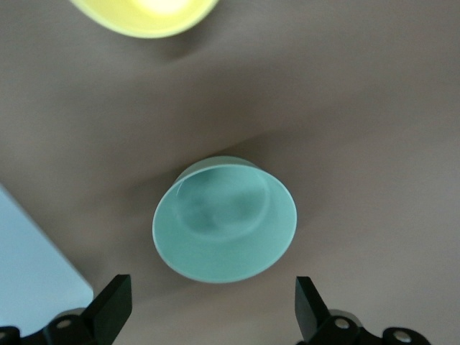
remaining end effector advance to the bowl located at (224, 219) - 12.0 centimetres
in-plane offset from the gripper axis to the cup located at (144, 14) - 4.8 centimetres left, 16.7 centimetres up
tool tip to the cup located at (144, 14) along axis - 3.5 centimetres
